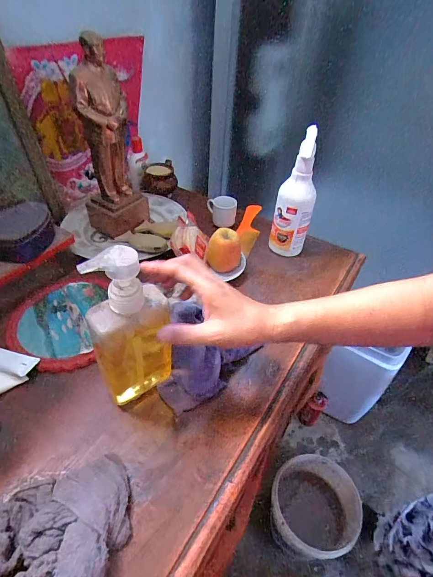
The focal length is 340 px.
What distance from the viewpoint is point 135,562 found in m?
0.328

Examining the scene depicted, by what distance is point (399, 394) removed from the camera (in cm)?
133.6

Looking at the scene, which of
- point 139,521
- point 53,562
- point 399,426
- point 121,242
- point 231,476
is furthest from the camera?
point 399,426

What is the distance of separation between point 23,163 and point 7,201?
0.301 ft

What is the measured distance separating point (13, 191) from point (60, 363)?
327 millimetres

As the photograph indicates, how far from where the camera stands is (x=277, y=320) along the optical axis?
0.380 m

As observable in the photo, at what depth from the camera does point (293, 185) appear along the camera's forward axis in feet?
1.978

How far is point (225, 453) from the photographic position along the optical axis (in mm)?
407

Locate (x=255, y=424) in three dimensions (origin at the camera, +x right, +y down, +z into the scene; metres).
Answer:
(0.049, 0.174, 0.434)

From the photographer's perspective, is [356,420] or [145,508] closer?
[145,508]

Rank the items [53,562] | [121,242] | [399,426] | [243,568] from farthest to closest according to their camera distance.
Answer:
[399,426], [243,568], [121,242], [53,562]

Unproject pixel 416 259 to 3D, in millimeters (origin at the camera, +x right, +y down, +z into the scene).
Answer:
(498, -72, 847)

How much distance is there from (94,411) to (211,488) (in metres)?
0.176

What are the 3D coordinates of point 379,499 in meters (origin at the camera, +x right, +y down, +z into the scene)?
(0.597, 0.774, 1.247)

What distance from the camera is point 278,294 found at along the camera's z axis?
2.012 feet

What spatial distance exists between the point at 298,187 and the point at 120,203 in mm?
334

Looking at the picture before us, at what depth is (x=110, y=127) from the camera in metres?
0.560

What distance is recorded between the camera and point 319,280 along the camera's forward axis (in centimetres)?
64.3

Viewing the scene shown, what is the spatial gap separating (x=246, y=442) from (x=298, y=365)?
14.1 centimetres

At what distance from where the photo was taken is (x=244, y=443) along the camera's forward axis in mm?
416

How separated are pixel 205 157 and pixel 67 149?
572 millimetres

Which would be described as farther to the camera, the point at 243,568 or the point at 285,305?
the point at 243,568

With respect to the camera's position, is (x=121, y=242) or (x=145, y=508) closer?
(x=145, y=508)
